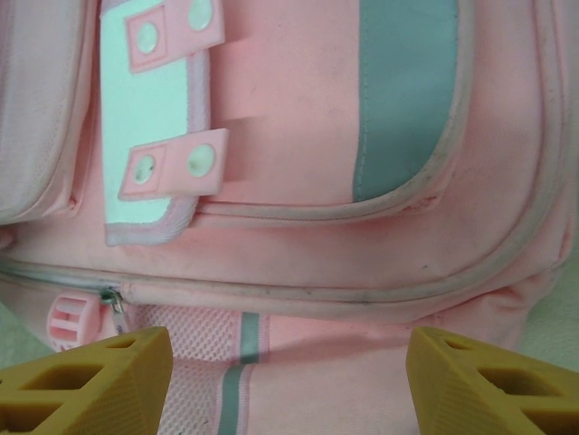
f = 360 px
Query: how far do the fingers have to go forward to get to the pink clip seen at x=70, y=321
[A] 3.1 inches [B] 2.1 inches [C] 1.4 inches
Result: [A]
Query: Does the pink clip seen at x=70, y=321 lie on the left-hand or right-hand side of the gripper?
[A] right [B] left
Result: [B]
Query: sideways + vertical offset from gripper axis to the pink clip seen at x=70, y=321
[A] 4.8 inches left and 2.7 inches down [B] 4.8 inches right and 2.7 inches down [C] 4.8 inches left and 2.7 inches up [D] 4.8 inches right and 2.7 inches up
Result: [A]
